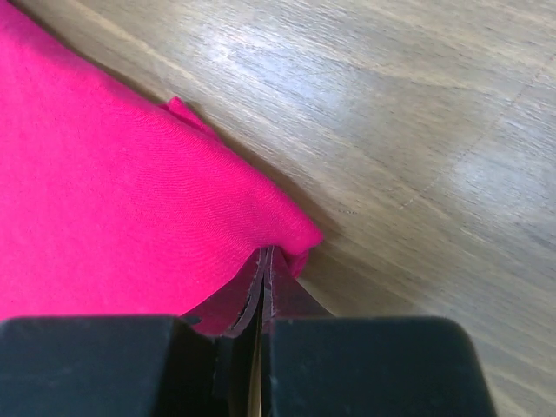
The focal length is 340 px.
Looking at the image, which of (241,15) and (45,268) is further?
(45,268)

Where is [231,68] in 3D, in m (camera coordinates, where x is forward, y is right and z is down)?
(0.144, -0.020, -0.060)

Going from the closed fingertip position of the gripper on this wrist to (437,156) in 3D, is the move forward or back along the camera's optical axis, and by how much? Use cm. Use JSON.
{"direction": "back", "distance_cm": 2.4}

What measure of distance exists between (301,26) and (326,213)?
0.242 ft

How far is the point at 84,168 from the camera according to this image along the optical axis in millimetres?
174

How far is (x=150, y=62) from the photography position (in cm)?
15.6

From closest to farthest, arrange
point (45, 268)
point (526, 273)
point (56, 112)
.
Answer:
point (526, 273) < point (56, 112) < point (45, 268)

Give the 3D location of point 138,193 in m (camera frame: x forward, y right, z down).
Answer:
(0.167, -0.069, -0.009)

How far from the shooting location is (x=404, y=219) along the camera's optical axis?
0.14m

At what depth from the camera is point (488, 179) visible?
0.12 meters

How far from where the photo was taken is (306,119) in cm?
13.9

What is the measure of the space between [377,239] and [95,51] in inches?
6.28

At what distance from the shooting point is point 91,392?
30 mm

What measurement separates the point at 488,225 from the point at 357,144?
57mm

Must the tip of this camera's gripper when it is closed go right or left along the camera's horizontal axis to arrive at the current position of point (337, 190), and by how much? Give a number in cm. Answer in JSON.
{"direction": "right", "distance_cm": 2.9}

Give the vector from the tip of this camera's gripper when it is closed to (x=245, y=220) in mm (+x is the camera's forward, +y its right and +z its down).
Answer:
(1, -10, -15)

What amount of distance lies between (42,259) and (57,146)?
6.9 centimetres

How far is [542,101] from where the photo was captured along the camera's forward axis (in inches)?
4.37

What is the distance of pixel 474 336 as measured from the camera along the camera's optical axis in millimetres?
136

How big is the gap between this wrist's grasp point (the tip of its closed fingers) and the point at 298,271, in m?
0.01

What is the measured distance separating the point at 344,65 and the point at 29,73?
15.2 centimetres

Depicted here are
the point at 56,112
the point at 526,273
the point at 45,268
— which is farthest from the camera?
the point at 45,268

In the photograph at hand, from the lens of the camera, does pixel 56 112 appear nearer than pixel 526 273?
No

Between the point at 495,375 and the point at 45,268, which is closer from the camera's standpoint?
the point at 495,375

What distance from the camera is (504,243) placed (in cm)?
12.5

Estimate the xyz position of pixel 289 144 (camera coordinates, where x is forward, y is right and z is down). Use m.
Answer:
(0.143, 0.004, -0.028)
